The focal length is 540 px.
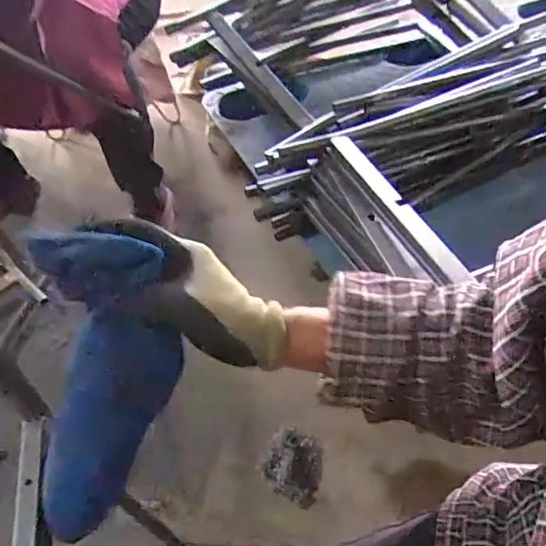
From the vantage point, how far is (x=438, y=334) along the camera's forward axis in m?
0.385

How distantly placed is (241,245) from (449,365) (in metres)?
1.155

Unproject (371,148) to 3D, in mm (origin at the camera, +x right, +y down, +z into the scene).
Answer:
(183, -224, 995)

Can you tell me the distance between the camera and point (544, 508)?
0.316m

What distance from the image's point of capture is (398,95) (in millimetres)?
1041

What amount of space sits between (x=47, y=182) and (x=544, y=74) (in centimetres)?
138.1

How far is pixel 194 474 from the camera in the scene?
0.869 metres

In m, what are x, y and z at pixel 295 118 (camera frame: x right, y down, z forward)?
(0.053, -0.316, 1.166)

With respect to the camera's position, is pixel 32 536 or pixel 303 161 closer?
pixel 32 536

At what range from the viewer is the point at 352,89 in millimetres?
1551

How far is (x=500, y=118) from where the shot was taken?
41.30 inches

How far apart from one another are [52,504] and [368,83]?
141.0cm

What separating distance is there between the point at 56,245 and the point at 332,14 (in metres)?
1.224

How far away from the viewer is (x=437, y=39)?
1.559 metres

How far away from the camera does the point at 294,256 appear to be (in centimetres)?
152.3

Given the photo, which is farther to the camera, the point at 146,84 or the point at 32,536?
the point at 146,84

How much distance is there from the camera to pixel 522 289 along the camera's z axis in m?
0.298

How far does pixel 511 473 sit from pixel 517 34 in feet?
3.199

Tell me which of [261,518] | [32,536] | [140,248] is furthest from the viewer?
[261,518]

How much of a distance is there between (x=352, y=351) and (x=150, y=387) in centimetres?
16.3

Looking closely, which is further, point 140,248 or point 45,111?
point 45,111

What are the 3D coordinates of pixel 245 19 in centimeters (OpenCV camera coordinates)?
(-5.8, -61.5, 142.4)

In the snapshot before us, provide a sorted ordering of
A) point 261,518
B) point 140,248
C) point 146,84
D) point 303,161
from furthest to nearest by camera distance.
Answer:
1. point 146,84
2. point 303,161
3. point 261,518
4. point 140,248
